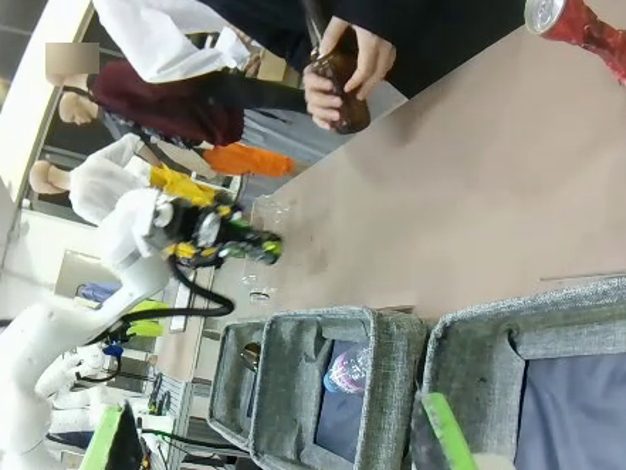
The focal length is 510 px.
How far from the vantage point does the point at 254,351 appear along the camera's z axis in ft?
3.354

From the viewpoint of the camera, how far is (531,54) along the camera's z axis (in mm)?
517

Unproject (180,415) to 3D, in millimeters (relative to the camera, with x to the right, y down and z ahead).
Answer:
(-641, 885, 2373)

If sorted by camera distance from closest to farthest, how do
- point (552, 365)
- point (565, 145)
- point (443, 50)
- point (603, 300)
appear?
1. point (603, 300)
2. point (552, 365)
3. point (565, 145)
4. point (443, 50)

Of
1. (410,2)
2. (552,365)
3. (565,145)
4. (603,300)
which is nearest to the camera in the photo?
(603,300)

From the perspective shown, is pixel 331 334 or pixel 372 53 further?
pixel 331 334

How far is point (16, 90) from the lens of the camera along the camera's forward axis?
4.351 meters

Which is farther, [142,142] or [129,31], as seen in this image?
[142,142]

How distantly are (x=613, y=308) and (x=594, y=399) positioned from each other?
0.233ft

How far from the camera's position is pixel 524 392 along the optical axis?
41.0 cm

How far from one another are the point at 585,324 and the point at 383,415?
0.216 metres

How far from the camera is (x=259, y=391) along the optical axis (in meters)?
0.725

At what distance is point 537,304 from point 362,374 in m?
0.306

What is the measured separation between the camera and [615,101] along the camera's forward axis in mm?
398

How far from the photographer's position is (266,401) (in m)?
0.729

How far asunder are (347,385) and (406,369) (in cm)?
14.6

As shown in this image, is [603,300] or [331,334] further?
[331,334]

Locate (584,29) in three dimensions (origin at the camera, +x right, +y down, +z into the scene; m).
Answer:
(0.199, -0.151, 0.321)

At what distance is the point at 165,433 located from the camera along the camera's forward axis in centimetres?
221.4

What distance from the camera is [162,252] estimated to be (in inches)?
35.93

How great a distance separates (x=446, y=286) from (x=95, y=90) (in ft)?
5.923

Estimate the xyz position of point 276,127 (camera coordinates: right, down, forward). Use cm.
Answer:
(-14.9, -45.1, 212.3)

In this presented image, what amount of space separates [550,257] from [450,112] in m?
0.277
